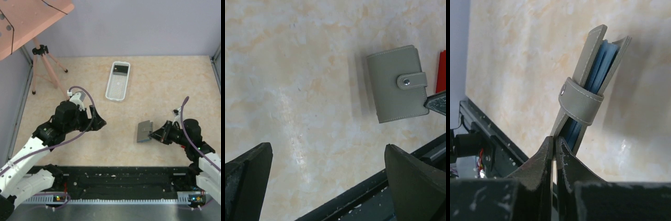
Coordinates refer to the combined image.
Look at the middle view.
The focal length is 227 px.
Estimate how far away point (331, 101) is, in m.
0.347
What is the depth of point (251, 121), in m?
0.285
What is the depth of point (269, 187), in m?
0.301
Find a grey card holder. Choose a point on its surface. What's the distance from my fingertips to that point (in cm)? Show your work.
Where the fingertips would meet: at (326, 150), depth ≈ 14.9 cm
Grey card holder: at (393, 83), depth ≈ 33.6 cm
Ahead = object depth - fingertip depth = 33.6 - 14.9 = 18.7 cm
Right of the fingertips ≈ 10.0 cm
Down from the fingertips ≈ -7.4 cm
Total distance = √(ahead² + right² + down²) = √(18.7² + 10.0² + (-7.4)²) = 22.5 cm
